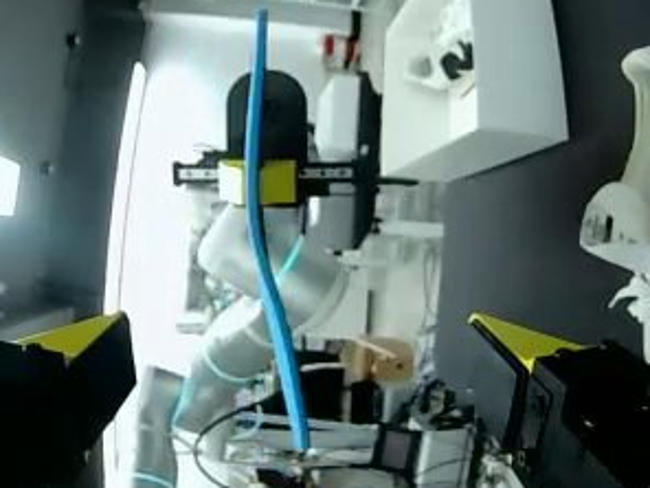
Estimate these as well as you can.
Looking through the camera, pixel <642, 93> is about 30.7 cm away.
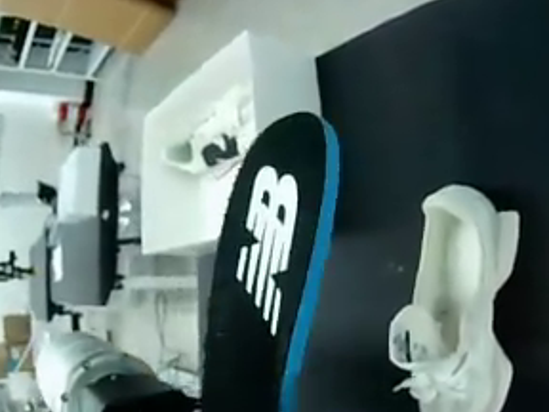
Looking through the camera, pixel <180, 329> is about 254.6 cm away.
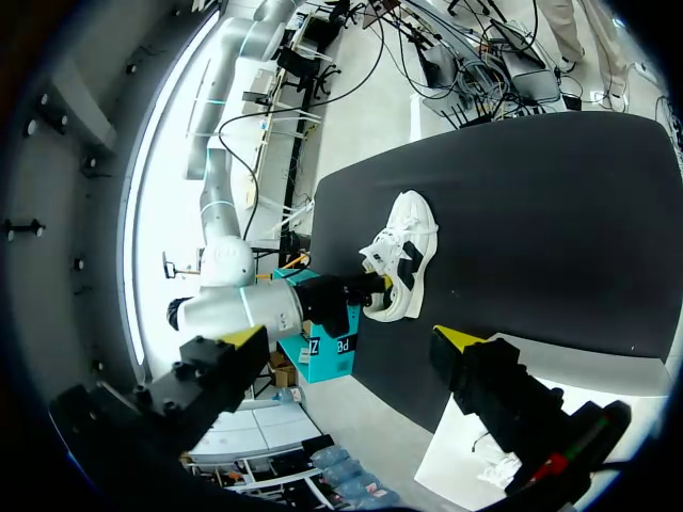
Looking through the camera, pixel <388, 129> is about 170.6 cm away.
